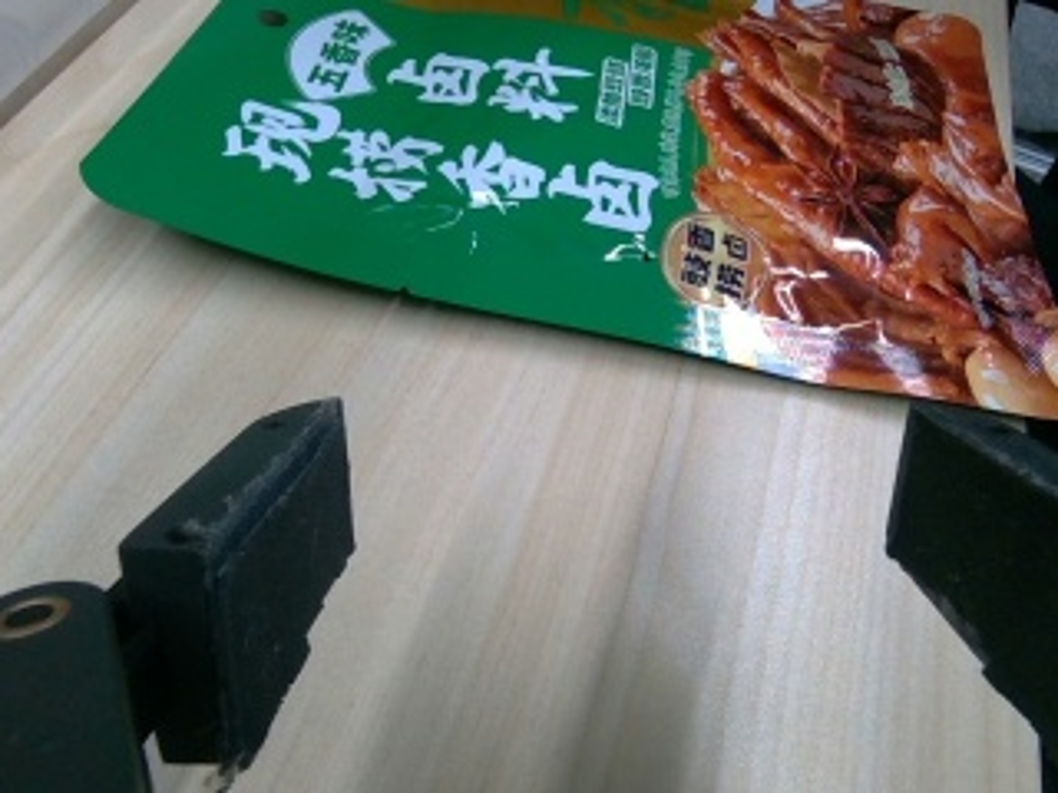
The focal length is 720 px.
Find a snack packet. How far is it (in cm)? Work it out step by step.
Location: (695, 176)
Edge pixels: (149, 88), (1022, 220)
Apparent span = √((1022 − 149)² + (220 − 88)²) = 883 px
Real span ≈ 22.6 cm
Depth = focal length × real span ÷ apparent span = 720 × 22.6 ÷ 883 = 18.4 cm
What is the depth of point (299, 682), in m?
0.12
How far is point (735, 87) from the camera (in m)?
0.20
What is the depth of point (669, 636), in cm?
13.4
